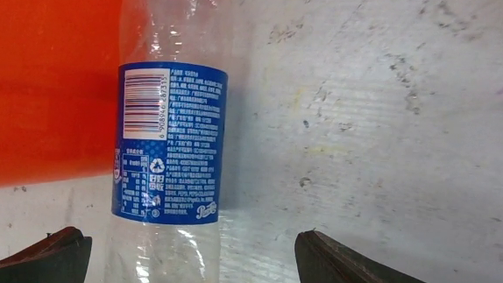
Compared with the fingertips, the bottle at (170, 147) sits off to the side by 1.0 cm left.
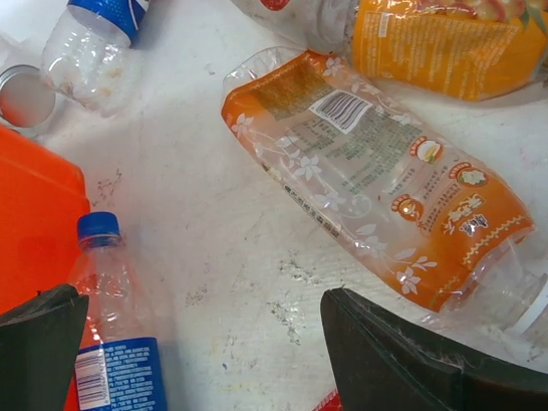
Compared with the fingertips, the blue-labelled bottle at (113, 393) sits off to the side by 5.5 cm left.
